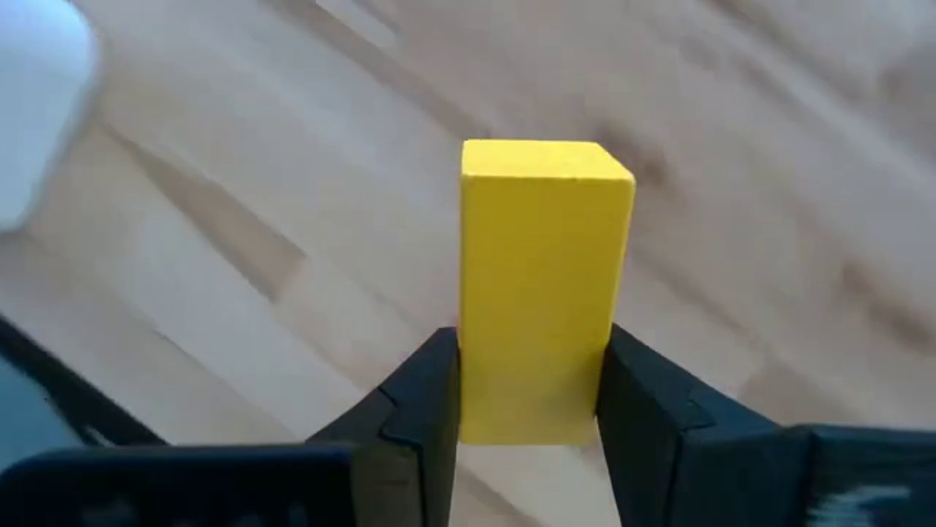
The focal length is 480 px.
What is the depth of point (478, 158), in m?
0.088
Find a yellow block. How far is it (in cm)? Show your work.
Pixel: (544, 251)
Edge pixels: (460, 291), (616, 293)
Size in the image = √((616 - 460)² + (293 - 291)²) = 156 px
Actual size ≈ 2.8 cm
Depth = focal length × actual size / size in the image = 480 × 2.8 / 156 = 8.6 cm
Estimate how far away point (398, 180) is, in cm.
20.6
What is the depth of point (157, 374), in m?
0.238
